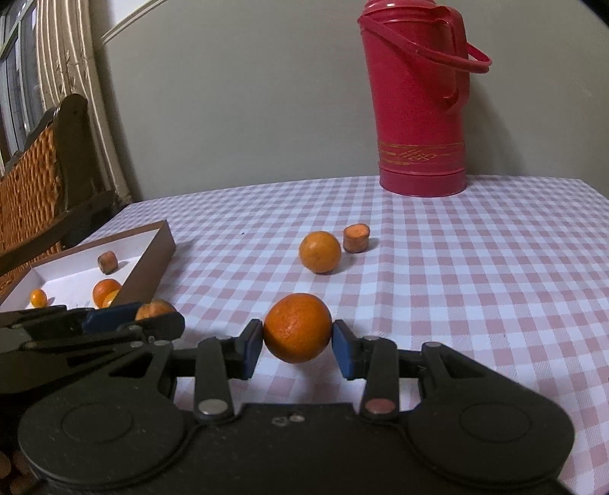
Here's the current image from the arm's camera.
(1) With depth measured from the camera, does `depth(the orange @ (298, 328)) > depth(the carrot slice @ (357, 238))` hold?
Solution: no
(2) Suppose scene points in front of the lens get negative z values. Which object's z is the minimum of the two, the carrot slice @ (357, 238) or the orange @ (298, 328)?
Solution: the carrot slice
